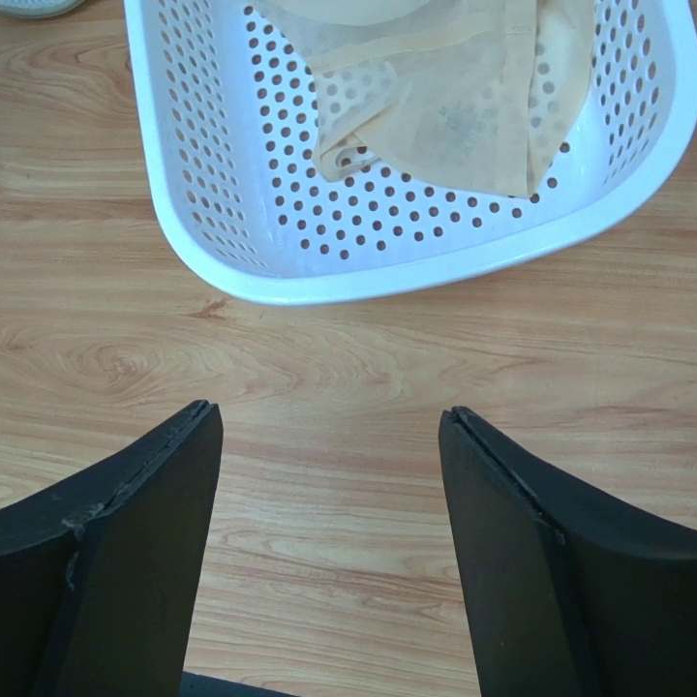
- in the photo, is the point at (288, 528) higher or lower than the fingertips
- lower
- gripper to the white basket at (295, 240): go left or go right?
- left
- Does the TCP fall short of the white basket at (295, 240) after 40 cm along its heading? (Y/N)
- N
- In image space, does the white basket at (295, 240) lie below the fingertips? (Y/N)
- N
